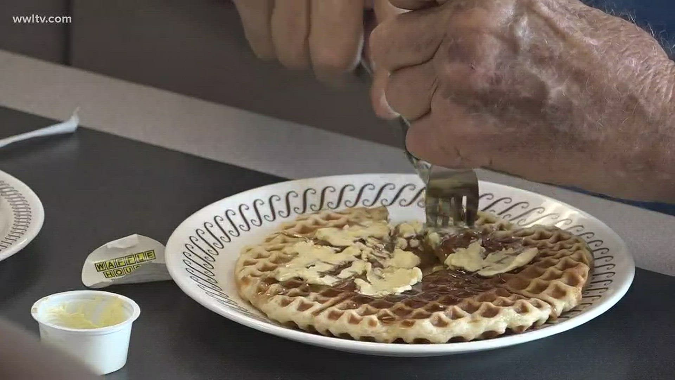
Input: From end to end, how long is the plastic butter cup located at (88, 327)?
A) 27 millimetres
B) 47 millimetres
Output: B
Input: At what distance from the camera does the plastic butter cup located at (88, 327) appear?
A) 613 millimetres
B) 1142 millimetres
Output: A
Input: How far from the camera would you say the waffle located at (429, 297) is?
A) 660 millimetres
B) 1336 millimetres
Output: A
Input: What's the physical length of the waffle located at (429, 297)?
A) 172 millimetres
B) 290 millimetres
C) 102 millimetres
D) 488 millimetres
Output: A
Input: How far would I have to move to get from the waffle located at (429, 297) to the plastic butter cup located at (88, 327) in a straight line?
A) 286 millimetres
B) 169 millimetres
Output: B
